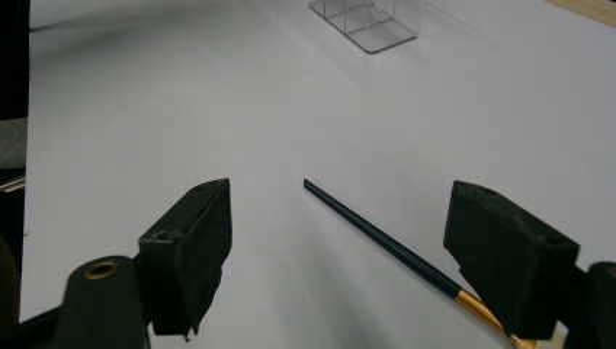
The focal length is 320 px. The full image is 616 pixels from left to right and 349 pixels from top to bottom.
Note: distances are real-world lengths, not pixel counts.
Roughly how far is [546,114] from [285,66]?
0.212 metres

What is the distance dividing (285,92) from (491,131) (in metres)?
0.161

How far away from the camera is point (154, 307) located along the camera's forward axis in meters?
0.068

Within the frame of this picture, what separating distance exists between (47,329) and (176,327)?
0.90 inches

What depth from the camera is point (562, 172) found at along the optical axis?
0.196 meters

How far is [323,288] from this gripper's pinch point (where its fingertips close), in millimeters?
75

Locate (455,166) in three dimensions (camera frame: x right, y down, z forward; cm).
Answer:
(9.7, -0.6, 20.6)

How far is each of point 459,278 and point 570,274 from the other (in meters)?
0.106

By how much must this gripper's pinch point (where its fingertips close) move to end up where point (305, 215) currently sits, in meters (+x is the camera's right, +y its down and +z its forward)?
(-0.010, 0.016, 0.081)

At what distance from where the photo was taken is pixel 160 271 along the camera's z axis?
0.065 meters

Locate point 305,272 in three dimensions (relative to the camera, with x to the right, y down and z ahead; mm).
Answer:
(-1, 53, 172)

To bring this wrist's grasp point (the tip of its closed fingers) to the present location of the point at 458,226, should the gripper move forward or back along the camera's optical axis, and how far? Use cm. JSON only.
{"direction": "back", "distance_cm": 2.2}

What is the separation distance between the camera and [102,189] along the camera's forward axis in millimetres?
221

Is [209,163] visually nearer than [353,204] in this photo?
No

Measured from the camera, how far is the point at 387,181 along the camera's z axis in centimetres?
20.4

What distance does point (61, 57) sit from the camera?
0.336 metres

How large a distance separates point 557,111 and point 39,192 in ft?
1.240

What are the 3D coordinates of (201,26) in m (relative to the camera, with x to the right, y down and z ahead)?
(-0.119, -0.167, 0.352)

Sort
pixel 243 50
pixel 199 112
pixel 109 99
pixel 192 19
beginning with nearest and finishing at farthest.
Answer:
1. pixel 199 112
2. pixel 109 99
3. pixel 243 50
4. pixel 192 19

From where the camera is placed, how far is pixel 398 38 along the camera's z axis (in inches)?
11.85

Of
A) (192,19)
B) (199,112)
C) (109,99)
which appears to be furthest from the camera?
(192,19)

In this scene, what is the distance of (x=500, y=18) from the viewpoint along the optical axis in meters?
0.311

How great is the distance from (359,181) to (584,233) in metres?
0.126

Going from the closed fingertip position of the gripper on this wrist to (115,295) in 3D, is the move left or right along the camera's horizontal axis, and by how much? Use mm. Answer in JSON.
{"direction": "left", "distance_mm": 43}

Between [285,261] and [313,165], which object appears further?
[313,165]

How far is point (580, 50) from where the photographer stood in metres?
0.269

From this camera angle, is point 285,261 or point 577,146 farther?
point 577,146
